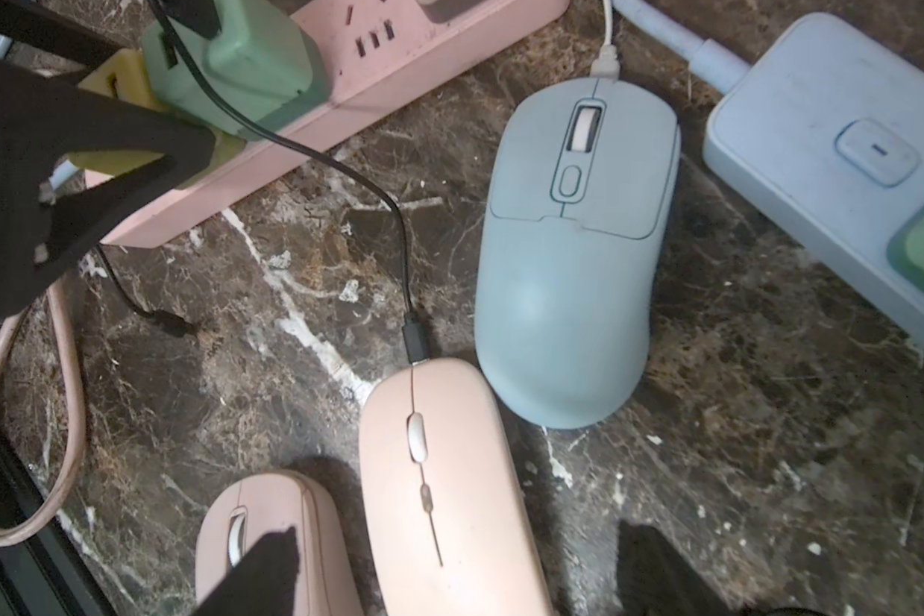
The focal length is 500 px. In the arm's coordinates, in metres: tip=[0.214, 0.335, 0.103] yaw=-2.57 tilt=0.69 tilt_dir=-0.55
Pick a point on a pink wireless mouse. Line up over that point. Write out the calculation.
Pink wireless mouse: pixel (459, 523)
Where the gripper would land: (546, 459)
Error right in the picture ~ -0.023 m
Error up in the picture ~ -0.016 m
Picture right, in the arm's axes = (cos(yaw), sin(yaw)) = (cos(-2.57), sin(-2.57)) = (-0.841, -0.541)
Picture up, in the arm's axes = (-sin(yaw), cos(yaw)) = (0.541, -0.841)
Move = error right * picture right + error up * picture up = -0.023 * (-0.841, -0.541) + (-0.016) * (0.541, -0.841) = (0.011, 0.026) m
Target = tip + move = (0.214, 0.335) + (0.011, 0.026) = (0.225, 0.361) m
Length of the move = sqrt(0.011**2 + 0.026**2) = 0.028 m
Lined up already (within 0.02 m)? 0.028 >= 0.02, so no
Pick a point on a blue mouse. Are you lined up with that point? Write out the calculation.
Blue mouse: pixel (579, 260)
Where the gripper would land: (546, 459)
Error right in the picture ~ 0.018 m
Error up in the picture ~ 0.061 m
Picture right, in the arm's axes = (cos(yaw), sin(yaw)) = (cos(-2.57), sin(-2.57)) = (-0.841, -0.541)
Picture up, in the arm's axes = (-sin(yaw), cos(yaw)) = (0.541, -0.841)
Move = error right * picture right + error up * picture up = 0.018 * (-0.841, -0.541) + 0.061 * (0.541, -0.841) = (0.018, -0.061) m
Target = tip + move = (0.214, 0.335) + (0.018, -0.061) = (0.232, 0.274) m
Length of the move = sqrt(0.018**2 + (-0.061)**2) = 0.064 m
Lined up (within 0.02 m)? 0.064 >= 0.02, so no
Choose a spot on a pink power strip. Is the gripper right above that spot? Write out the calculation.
Pink power strip: pixel (442, 35)
Where the gripper would land: (546, 459)
Error right in the picture ~ -0.029 m
Error up in the picture ~ 0.140 m
Picture right, in the arm's axes = (cos(yaw), sin(yaw)) = (cos(-2.57), sin(-2.57)) = (-0.841, -0.541)
Picture up, in the arm's axes = (-sin(yaw), cos(yaw)) = (0.541, -0.841)
Move = error right * picture right + error up * picture up = -0.029 * (-0.841, -0.541) + 0.140 * (0.541, -0.841) = (0.100, -0.102) m
Target = tip + move = (0.214, 0.335) + (0.100, -0.102) = (0.314, 0.233) m
Length of the move = sqrt(0.100**2 + (-0.102)**2) = 0.143 m
Lined up (within 0.02 m)? 0.143 >= 0.02, so no
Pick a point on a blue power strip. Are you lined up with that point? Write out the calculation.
Blue power strip: pixel (830, 152)
Where the gripper would land: (546, 459)
Error right in the picture ~ 0.084 m
Error up in the picture ~ 0.086 m
Picture right, in the arm's axes = (cos(yaw), sin(yaw)) = (cos(-2.57), sin(-2.57)) = (-0.841, -0.541)
Picture up, in the arm's axes = (-sin(yaw), cos(yaw)) = (0.541, -0.841)
Move = error right * picture right + error up * picture up = 0.084 * (-0.841, -0.541) + 0.086 * (0.541, -0.841) = (-0.024, -0.118) m
Target = tip + move = (0.214, 0.335) + (-0.024, -0.118) = (0.190, 0.217) m
Length of the move = sqrt((-0.024)**2 + (-0.118)**2) = 0.120 m
Lined up (within 0.02 m)? 0.120 >= 0.02, so no
